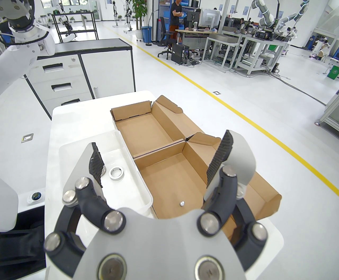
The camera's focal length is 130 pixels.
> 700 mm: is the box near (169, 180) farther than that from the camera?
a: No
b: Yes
a
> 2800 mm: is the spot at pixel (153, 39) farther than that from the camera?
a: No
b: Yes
b
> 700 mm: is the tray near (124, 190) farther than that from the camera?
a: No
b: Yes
a
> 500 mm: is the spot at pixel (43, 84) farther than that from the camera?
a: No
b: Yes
b
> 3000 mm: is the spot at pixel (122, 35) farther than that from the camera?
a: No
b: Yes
b
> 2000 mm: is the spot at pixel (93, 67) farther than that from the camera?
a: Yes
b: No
b
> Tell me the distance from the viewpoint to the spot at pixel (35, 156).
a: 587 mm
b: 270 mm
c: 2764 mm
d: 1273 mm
d
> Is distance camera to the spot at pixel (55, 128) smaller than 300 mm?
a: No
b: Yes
a
